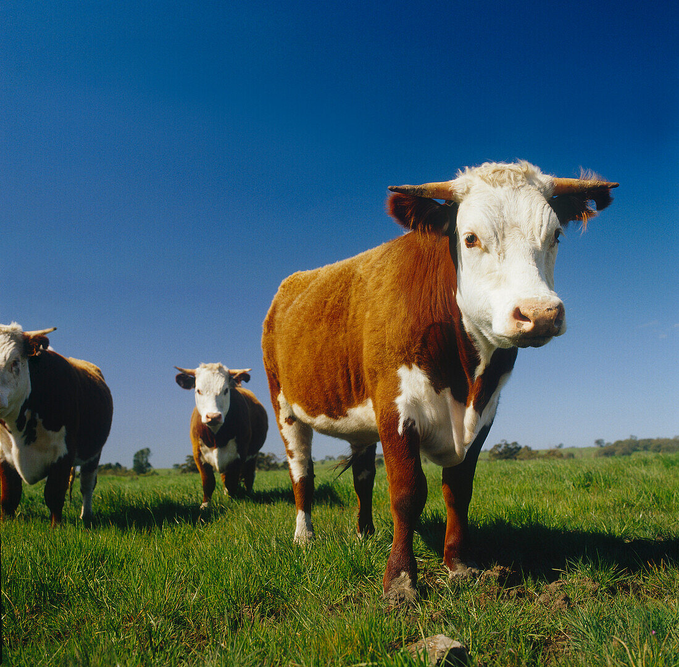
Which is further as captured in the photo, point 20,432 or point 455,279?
point 20,432

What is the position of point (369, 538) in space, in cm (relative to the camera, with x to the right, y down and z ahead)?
(23, 160, 362)

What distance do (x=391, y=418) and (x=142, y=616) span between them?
1.82m

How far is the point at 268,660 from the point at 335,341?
2.46m

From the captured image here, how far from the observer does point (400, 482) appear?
2.97 meters

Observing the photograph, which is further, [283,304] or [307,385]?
[283,304]

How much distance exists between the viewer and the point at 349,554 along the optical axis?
10.5 ft

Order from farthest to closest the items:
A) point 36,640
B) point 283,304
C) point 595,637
1. point 283,304
2. point 36,640
3. point 595,637

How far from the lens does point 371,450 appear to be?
16.7ft

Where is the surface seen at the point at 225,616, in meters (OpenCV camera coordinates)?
(-0.61, 1.52, 2.48)

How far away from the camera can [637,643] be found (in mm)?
1930

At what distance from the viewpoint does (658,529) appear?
4.09 metres

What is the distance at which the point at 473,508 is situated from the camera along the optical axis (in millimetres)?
4734

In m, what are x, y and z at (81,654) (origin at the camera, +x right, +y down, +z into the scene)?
(-1.17, 1.46, 2.10)

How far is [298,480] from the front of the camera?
16.1 feet

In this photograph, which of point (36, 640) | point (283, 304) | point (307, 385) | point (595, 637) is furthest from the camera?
point (283, 304)

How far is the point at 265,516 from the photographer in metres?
5.46

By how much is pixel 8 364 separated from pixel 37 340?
1.56 feet

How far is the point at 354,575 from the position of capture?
3053 mm

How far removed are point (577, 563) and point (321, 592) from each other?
1.83 meters

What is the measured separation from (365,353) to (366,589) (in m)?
1.57

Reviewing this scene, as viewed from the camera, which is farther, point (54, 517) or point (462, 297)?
point (54, 517)

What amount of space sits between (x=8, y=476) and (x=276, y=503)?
11.3ft
